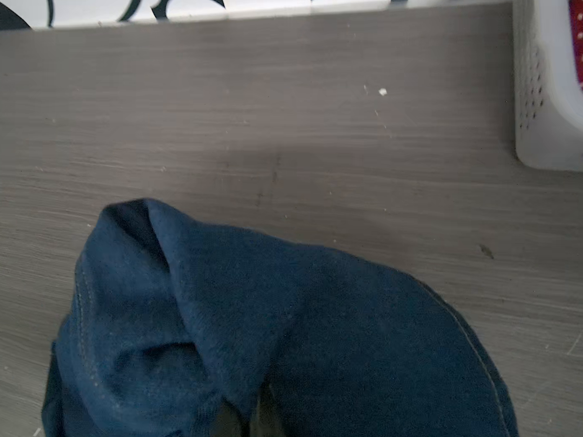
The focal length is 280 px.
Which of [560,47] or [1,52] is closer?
[560,47]

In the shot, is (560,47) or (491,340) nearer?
(560,47)

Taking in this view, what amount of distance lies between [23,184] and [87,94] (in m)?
0.15

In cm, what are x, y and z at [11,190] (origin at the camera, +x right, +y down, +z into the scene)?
(-38.8, -3.7, 34.2)

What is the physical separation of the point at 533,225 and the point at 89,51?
58.2 centimetres

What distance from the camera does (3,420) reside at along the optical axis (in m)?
0.25

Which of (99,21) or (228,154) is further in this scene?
(99,21)

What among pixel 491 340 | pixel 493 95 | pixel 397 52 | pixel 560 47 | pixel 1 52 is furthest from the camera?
pixel 1 52

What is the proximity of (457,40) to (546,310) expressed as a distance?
26.2 centimetres

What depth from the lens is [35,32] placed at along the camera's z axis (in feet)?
1.42

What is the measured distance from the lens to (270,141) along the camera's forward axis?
1.060 feet

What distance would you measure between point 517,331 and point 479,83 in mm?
223

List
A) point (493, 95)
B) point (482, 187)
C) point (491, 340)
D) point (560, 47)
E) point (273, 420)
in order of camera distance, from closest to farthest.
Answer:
point (273, 420), point (560, 47), point (491, 340), point (482, 187), point (493, 95)

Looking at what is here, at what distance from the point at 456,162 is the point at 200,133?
10.79 inches

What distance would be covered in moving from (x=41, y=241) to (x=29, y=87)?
0.25 meters

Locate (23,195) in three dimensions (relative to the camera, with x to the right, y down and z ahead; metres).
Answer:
(-0.363, -0.030, 0.337)

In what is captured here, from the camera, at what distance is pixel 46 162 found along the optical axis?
349mm

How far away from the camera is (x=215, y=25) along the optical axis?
1.269 ft

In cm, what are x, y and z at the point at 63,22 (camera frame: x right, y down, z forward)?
(-39.5, -31.8, 45.1)

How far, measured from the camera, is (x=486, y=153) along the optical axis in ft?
0.97

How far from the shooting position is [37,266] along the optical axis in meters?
0.30

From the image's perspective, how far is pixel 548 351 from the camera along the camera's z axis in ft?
0.79

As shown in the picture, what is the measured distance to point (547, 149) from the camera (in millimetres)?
244
